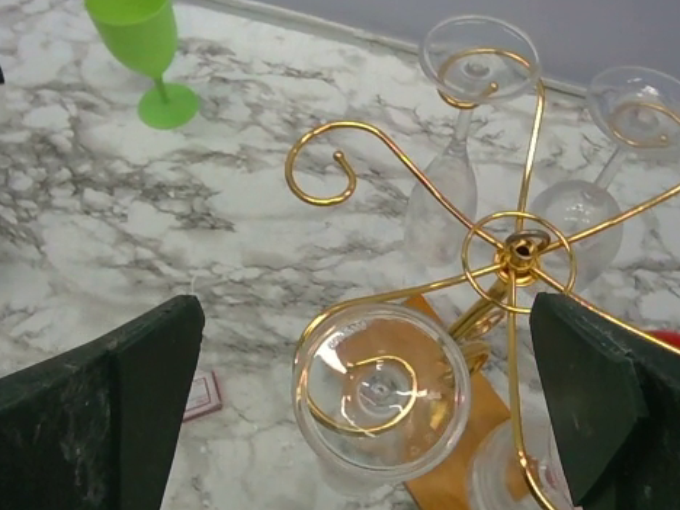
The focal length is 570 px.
Is point x=390, y=266 nearer to the camera than point x=186, y=35, or the other way round?
a) point x=186, y=35
b) point x=390, y=266
Answer:
b) point x=390, y=266
I'd like to know the distance between point x=186, y=35 and point x=390, y=266.
a) 0.45 meters
b) 0.32 meters
c) 0.23 meters
Answer:
a) 0.45 meters
Please tell me the depth of point x=98, y=269 as seen from the camera.
a) 5.37 meters
b) 0.63 meters
c) 2.63 meters
d) 1.29 meters
Answer:
b) 0.63 meters
Tell me the distance between point x=282, y=249 and point x=183, y=176.
a) 0.16 meters
b) 0.31 meters
Answer:
a) 0.16 meters
Let me know the depth of point x=76, y=162.
a) 0.70 meters
b) 2.05 meters
c) 1.20 meters
d) 0.41 meters
Answer:
a) 0.70 meters
